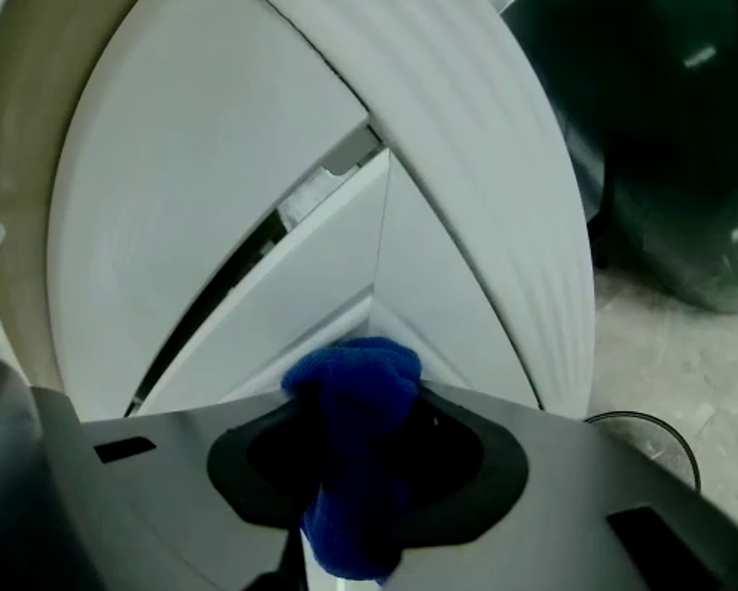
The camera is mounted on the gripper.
Who's closer to the camera, the point at <364, 227> or the point at <526, 293>?
The point at <364, 227>.
Which object has the greater depth, the cabinet at <227, 190> or the point at <306, 345>?
The point at <306, 345>.
Is the point at <363, 346> less than 20 centimetres away from where the picture was taken? Yes or no?
Yes.
The point at <333, 208> — depth in centimetres? A rough figure will do.
6 centimetres.
depth from camera for the point at <367, 242>
(in centimetres) A rough figure will do.
7 centimetres.
